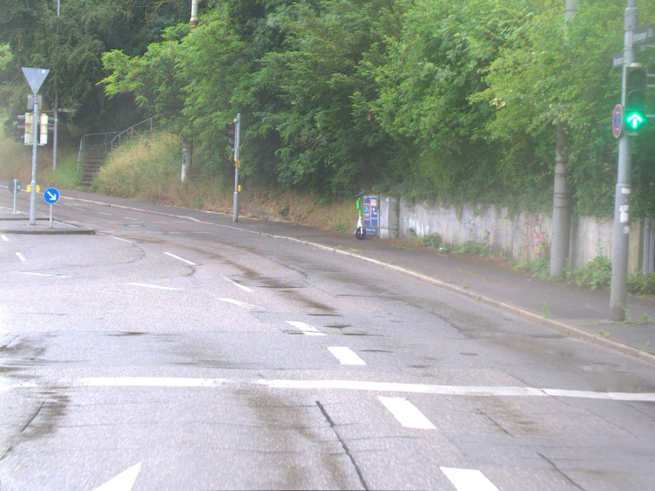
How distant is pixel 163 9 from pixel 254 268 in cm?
3718

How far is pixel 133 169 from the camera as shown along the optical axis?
54.5 metres

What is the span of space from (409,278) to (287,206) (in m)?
19.2

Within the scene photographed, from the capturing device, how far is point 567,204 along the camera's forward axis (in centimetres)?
2486

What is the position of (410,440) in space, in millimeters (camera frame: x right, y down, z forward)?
(555, 1287, 9357)

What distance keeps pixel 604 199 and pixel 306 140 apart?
69.4ft

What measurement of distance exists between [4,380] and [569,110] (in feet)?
40.4

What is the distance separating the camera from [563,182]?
26678mm

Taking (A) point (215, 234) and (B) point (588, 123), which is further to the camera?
(A) point (215, 234)

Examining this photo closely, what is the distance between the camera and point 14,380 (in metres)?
11.9

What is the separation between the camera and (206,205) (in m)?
49.2

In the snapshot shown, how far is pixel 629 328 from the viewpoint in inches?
674

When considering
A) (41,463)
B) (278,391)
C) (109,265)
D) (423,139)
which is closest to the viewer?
(41,463)

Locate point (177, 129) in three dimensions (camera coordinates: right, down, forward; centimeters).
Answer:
(-597, -459, 5597)

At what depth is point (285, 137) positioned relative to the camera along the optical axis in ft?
146

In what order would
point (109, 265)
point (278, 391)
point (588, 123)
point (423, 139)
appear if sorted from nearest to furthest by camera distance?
point (278, 391), point (588, 123), point (109, 265), point (423, 139)

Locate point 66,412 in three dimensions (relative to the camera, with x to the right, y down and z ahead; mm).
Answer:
(-1948, 1241, 10450)

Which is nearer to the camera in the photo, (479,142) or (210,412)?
(210,412)

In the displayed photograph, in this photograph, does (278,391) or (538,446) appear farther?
(278,391)

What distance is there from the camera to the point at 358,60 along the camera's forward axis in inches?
1500

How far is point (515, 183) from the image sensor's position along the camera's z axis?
2933 centimetres

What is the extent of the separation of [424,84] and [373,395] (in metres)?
18.9

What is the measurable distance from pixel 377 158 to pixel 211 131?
13.3m
